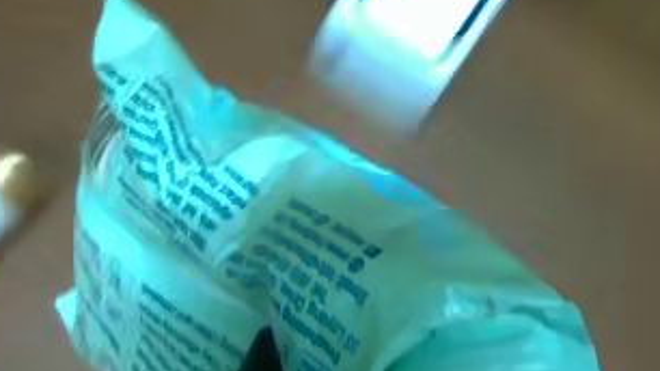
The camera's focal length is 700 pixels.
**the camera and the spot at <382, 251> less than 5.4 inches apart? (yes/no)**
Yes.

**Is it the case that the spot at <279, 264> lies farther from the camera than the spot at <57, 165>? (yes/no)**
No.

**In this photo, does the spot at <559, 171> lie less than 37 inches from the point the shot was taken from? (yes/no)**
Yes.

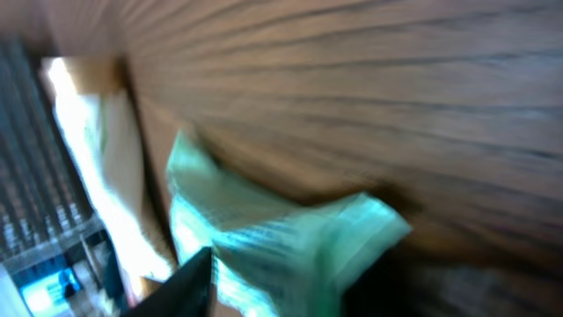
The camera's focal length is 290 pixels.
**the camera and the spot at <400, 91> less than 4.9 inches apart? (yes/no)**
Yes.

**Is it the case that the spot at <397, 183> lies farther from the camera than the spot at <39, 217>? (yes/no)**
No.

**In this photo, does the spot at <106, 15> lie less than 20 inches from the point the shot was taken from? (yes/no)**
Yes.

